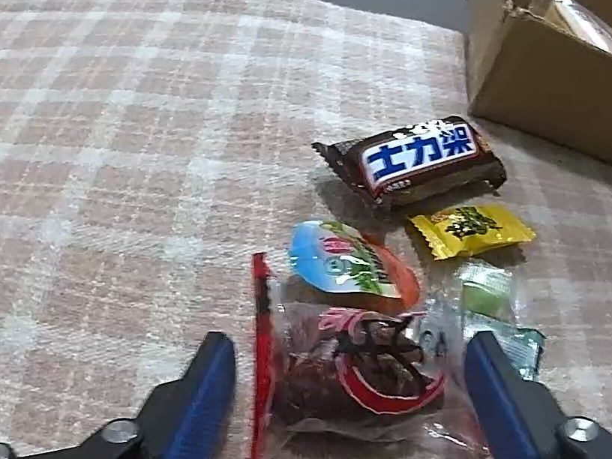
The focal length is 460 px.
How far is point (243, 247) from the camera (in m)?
0.155
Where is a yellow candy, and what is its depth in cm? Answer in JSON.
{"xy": [469, 230], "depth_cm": 16.8}
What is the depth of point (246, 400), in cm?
12.1
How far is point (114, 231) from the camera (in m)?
0.147
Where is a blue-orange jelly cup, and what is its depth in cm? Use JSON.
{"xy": [351, 268], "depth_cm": 13.3}
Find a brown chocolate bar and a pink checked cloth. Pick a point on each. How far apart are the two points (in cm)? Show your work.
Brown chocolate bar: pixel (420, 161), depth ≈ 17.0 cm
Pink checked cloth: pixel (22, 171), depth ≈ 15.2 cm
Gap in the image plane ≈ 15.9 cm
Depth gap = 17.0 − 15.2 = 1.8 cm
Distance = √(gap in the image plane² + depth gap²) = √(15.9² + 1.8²) = 16.0 cm
